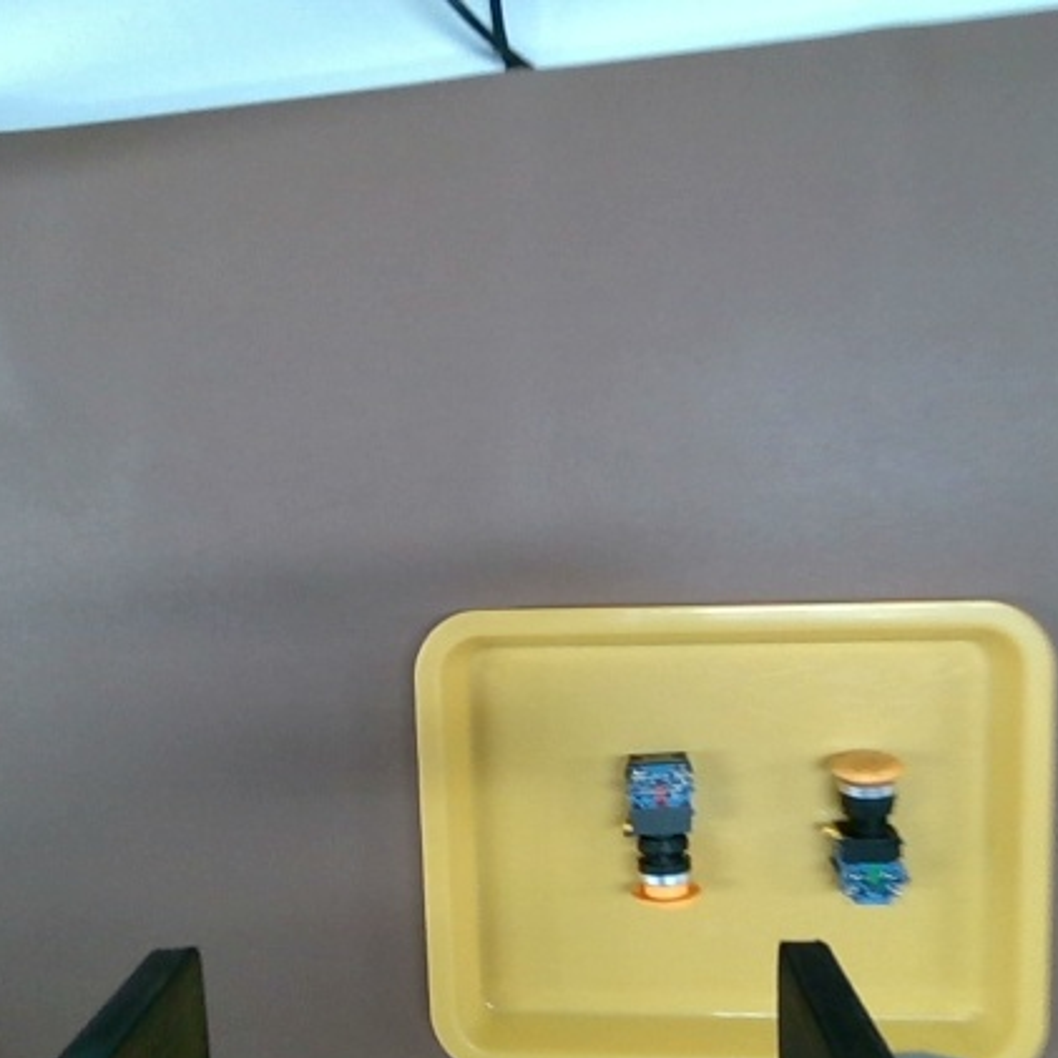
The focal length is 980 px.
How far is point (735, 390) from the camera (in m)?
0.52
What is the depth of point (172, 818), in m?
0.58
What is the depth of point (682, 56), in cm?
51.1
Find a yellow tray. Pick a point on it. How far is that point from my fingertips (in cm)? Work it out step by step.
Where the fingertips would meet: pixel (492, 961), depth ≈ 16.4 cm
Yellow tray: pixel (559, 978), depth ≈ 56.7 cm
Forward = object depth - fingertip depth = 56.7 - 16.4 = 40.3 cm
Right of the fingertips ≈ 1.2 cm
Down from the fingertips ≈ 15.7 cm
Distance = sqrt(forward^2 + right^2 + down^2) = sqrt(40.3^2 + 1.2^2 + 15.7^2) = 43.3 cm
